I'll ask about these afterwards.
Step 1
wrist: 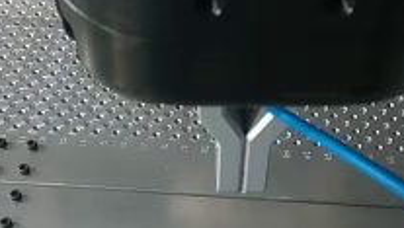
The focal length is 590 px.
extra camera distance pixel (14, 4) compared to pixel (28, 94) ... 4.2 inches
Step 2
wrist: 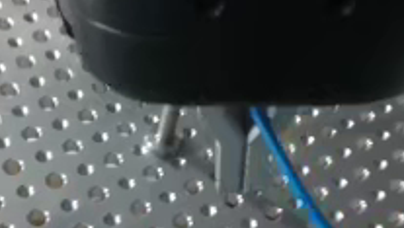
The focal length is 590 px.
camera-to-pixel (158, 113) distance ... 11.9 inches
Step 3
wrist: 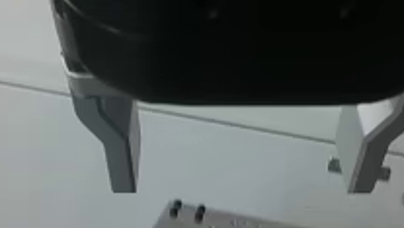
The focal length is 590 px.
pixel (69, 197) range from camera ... 49.0 inches
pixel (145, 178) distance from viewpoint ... 47.8 inches
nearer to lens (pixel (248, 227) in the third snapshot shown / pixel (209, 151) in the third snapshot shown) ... Pixel (248, 227) in the third snapshot shown
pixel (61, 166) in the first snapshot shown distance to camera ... 22.0 inches
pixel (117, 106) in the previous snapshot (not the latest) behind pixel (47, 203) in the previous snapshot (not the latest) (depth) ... 1.6 inches
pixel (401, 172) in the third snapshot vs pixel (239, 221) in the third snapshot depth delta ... 17.0 inches
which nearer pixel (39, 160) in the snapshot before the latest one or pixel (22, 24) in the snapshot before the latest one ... Pixel (39, 160) in the snapshot before the latest one
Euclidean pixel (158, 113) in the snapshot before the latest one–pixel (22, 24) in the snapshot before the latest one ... 3.5 inches
